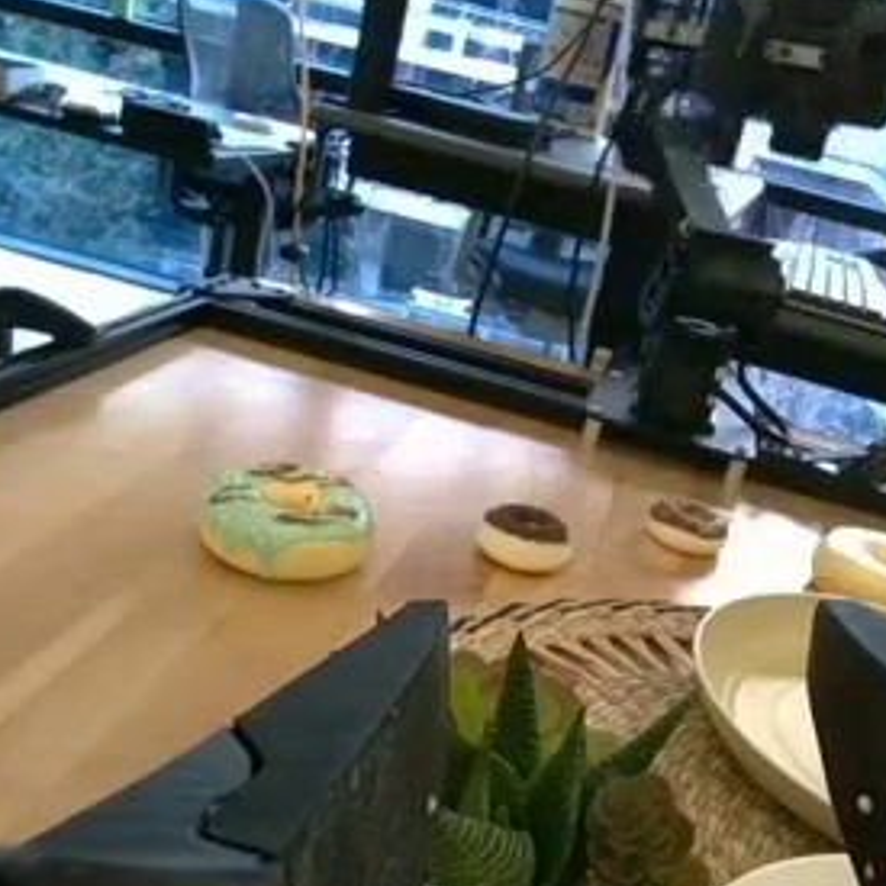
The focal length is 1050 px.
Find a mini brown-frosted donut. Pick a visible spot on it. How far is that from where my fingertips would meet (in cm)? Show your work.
Where the fingertips would meet: pixel (641, 651), depth ≈ 11.0 cm
Mini brown-frosted donut: pixel (523, 536), depth ≈ 55.8 cm
Ahead = object depth - fingertip depth = 55.8 - 11.0 = 44.8 cm
Right of the fingertips ≈ -2.1 cm
Down from the fingertips ≈ 1.7 cm
Straight-line distance = √(ahead² + right² + down²) = √(44.8² + (-2.1)² + 1.7²) = 44.9 cm
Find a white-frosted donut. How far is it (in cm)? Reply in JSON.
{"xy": [874, 568], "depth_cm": 46.2}
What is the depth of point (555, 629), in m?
0.483
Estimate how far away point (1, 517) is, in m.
0.465
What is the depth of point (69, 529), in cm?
47.0
